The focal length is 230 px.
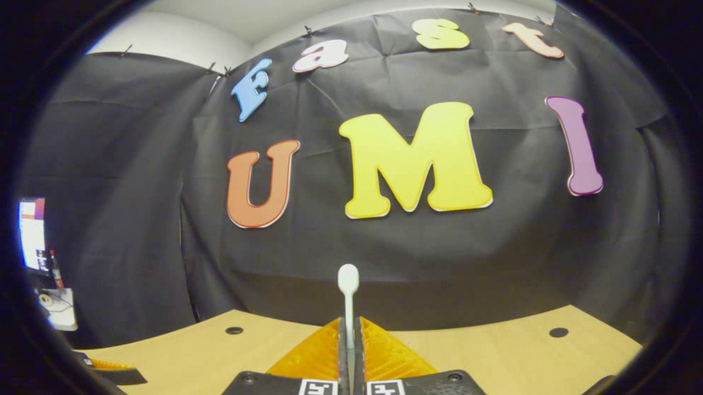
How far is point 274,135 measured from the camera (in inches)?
29.53

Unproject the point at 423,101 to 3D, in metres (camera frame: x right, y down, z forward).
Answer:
(0.201, -0.313, 0.565)

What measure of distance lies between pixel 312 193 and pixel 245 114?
0.562 meters

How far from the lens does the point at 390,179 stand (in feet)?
1.851

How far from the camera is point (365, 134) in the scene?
0.607 metres

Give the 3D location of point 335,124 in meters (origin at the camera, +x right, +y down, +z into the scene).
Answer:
(-0.048, -0.252, 0.654)

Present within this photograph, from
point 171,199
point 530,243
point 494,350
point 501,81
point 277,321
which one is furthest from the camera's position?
point 171,199

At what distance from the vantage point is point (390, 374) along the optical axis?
6.5cm

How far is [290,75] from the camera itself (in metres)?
0.788

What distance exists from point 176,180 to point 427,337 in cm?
120.2

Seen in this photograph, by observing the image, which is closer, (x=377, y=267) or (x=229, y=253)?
(x=377, y=267)

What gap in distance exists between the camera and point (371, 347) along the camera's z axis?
0.301 feet

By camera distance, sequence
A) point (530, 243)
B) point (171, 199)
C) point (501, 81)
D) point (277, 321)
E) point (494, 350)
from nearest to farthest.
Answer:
point (494, 350), point (530, 243), point (501, 81), point (277, 321), point (171, 199)

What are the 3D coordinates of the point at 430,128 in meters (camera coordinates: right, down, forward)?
(0.202, -0.207, 0.541)

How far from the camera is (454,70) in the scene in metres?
0.550

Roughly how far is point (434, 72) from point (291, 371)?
0.794 meters

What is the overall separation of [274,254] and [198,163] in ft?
2.099

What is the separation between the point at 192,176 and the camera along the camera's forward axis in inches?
33.44

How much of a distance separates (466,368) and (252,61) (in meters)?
1.600

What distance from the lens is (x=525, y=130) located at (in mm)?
430

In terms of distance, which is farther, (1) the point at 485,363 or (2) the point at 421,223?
(2) the point at 421,223

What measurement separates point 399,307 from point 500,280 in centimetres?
26.9

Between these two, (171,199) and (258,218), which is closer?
(258,218)
